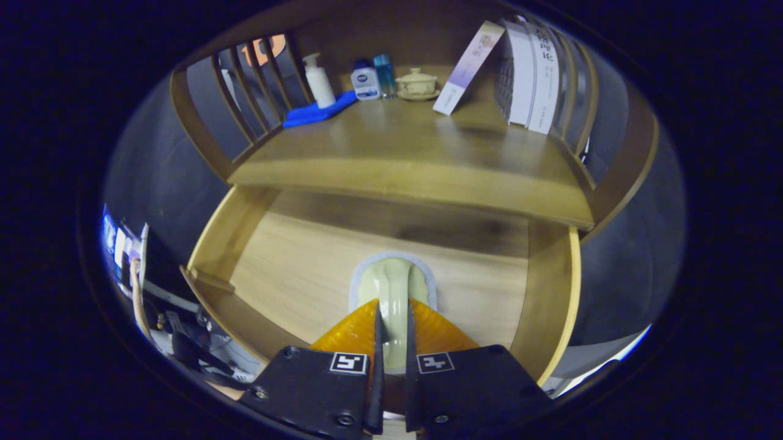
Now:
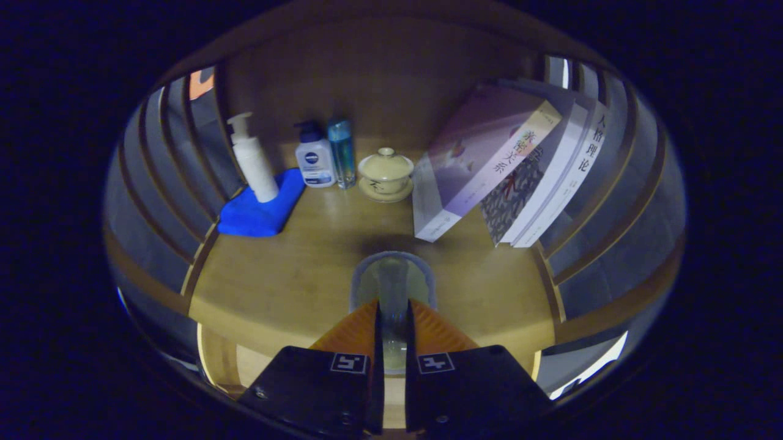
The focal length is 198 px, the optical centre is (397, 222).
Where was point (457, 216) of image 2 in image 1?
[460, 87]
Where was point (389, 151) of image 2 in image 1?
[417, 70]
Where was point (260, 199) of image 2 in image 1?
[320, 105]
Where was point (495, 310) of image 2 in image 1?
[501, 154]
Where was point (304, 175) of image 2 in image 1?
[357, 91]
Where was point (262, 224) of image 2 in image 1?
[317, 114]
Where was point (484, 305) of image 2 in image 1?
[488, 148]
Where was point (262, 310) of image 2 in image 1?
[296, 154]
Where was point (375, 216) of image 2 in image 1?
[407, 107]
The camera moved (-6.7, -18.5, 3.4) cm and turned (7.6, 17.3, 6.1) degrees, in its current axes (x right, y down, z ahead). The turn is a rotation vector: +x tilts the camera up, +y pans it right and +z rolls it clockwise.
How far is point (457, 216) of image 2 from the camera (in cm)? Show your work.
Match in image 1: (460, 87)
Lens distortion: too large to triangulate
Depth ≈ 21.0 cm
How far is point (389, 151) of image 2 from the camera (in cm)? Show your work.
Match in image 1: (417, 70)
Lens distortion: too large to triangulate
Depth ≈ 26.8 cm
